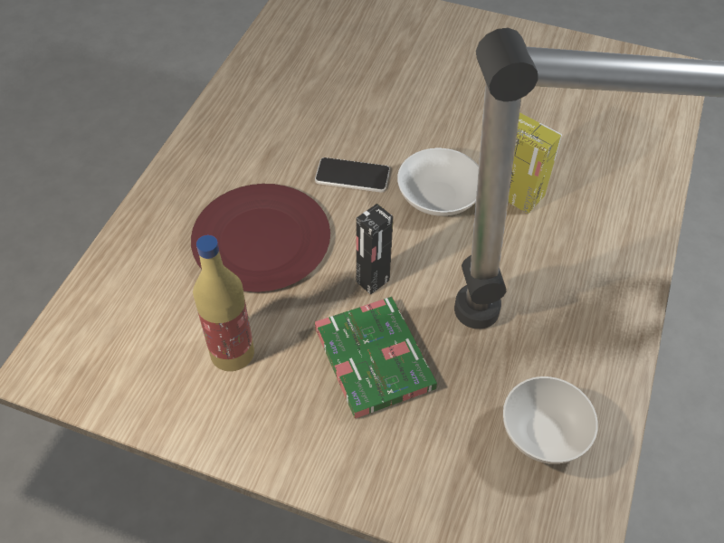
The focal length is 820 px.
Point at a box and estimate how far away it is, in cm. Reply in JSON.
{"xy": [532, 163], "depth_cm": 150.1}
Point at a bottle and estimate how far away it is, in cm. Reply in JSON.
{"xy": [222, 309], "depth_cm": 123.8}
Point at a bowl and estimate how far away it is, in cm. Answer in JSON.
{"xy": [549, 420], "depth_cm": 133.2}
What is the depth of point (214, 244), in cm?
116.5
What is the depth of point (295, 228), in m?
1.568
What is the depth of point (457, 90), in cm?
181.4
